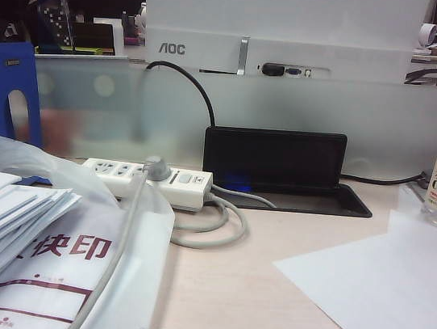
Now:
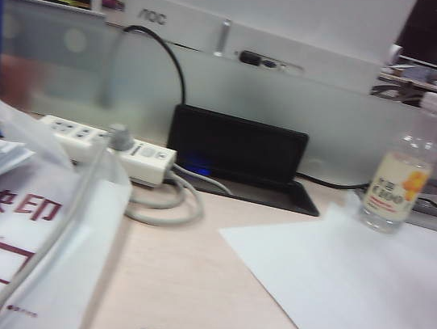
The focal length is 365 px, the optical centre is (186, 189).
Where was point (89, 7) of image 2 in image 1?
[113, 51]
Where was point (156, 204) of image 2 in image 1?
[200, 227]
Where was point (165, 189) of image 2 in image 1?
[208, 211]
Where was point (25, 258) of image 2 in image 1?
[84, 296]
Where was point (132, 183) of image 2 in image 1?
[175, 210]
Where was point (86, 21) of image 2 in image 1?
[112, 66]
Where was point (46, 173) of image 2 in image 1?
[94, 213]
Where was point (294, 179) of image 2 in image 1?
[339, 181]
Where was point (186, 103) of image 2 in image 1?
[216, 124]
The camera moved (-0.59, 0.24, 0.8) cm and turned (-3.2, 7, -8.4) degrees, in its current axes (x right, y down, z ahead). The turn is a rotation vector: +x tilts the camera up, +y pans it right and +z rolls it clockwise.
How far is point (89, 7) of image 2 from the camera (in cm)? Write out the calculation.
In image 1: (113, 51)
Lens distortion: small
Without the rotation = (113, 51) rotated by (3.2, -7, 8.4) degrees = (87, 10)
Parallax in y = 10 - 7 = 3 px, too small to triangulate
Depth: about 78.6 cm
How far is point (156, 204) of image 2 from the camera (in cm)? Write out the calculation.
In image 1: (200, 227)
Lens distortion: small
Without the rotation = (200, 227) rotated by (3.2, -7, 8.4) degrees = (151, 205)
Parallax in x = 151 - 156 = -5 px, too small to triangulate
Depth: about 45.1 cm
